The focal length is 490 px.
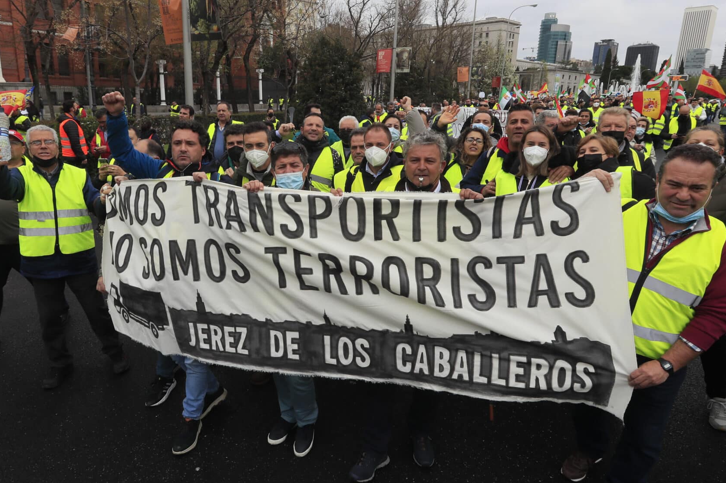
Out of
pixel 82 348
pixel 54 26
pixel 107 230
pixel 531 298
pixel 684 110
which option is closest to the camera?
pixel 531 298

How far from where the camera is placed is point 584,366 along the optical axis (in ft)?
7.91

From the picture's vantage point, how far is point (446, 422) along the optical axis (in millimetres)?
3416

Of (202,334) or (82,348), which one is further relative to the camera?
(82,348)

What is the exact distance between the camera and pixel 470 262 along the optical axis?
2.54 metres

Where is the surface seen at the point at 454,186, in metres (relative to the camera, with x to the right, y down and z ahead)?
(0.75, -0.45, 4.10)

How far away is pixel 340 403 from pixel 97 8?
30849mm

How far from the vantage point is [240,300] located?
2799 mm

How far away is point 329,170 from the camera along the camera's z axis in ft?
17.1

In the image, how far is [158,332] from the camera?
2.93 metres

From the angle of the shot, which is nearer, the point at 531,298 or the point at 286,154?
the point at 531,298

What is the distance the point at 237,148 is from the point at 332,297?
278 cm

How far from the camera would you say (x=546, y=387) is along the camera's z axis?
2488mm

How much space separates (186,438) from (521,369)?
2058 mm

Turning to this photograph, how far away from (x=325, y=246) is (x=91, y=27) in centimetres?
2371

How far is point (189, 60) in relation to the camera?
1166 centimetres

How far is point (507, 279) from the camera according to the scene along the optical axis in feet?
8.21

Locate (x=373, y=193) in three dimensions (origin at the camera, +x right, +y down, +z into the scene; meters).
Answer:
(0.05, -0.27, 2.75)

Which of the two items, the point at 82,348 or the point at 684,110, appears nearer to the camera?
the point at 82,348

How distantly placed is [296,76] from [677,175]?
90.7ft

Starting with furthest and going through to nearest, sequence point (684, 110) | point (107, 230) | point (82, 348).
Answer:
point (684, 110)
point (82, 348)
point (107, 230)

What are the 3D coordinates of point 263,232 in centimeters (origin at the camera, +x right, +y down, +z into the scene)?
(-57, -5, 274)

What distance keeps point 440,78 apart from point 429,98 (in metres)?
3.25
